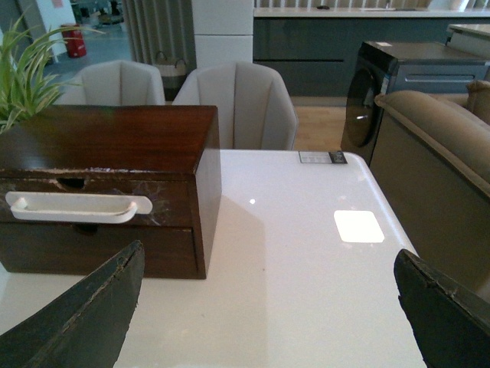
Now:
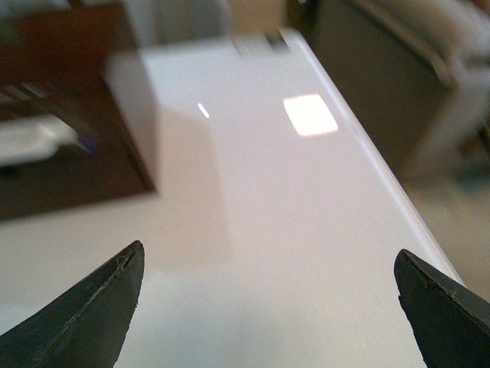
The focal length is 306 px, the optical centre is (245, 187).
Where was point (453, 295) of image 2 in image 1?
on the gripper
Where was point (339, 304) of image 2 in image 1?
out of view
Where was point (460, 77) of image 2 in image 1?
out of view
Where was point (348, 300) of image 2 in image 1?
out of view
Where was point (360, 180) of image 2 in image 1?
hidden
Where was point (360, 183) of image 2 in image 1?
hidden
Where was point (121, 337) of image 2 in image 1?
on the gripper
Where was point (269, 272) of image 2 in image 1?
out of view
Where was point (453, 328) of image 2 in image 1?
on the gripper
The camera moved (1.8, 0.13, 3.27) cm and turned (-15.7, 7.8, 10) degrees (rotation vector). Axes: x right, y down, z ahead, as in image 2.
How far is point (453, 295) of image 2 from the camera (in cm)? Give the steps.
Same point in image 1: it moves with the camera, so can't triangulate
Depth ≈ 7.6 cm
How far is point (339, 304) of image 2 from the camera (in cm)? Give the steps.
Same point in image 1: out of view, so can't triangulate
Depth ≈ 38.5 cm
